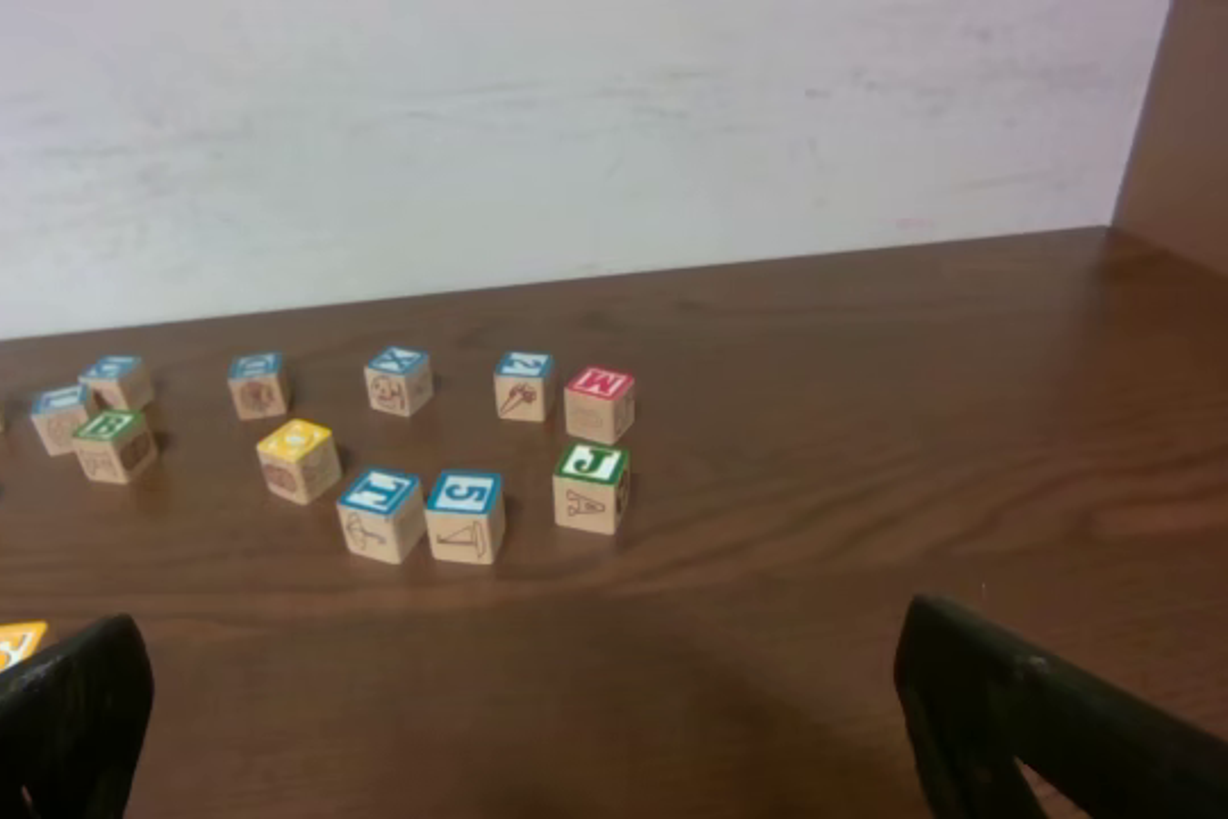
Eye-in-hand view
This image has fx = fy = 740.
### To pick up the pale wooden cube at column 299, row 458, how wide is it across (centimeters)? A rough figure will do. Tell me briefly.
The real width of the pale wooden cube at column 299, row 458 is roughly 4 cm.

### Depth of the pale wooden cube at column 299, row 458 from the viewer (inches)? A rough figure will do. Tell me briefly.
The depth of the pale wooden cube at column 299, row 458 is 15 in.

